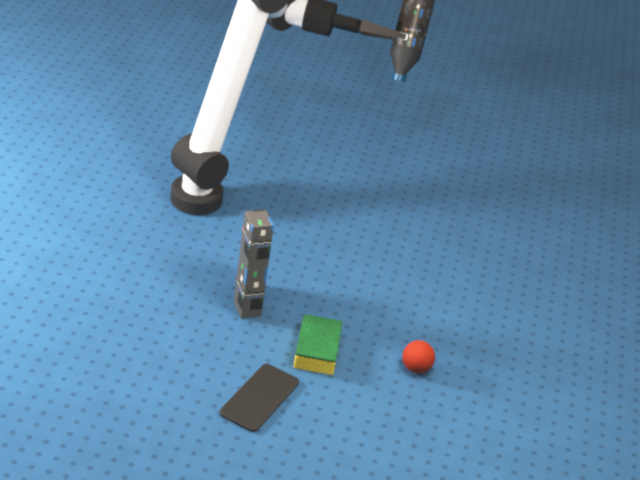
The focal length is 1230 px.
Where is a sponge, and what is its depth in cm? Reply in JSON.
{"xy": [318, 344], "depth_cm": 211.3}
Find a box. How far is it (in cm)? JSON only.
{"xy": [253, 263], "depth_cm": 212.2}
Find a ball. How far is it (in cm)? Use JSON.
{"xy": [418, 356], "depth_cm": 210.5}
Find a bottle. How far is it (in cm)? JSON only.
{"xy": [416, 33], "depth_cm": 258.9}
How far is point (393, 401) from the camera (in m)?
2.077
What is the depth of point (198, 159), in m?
2.356
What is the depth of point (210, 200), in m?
2.411
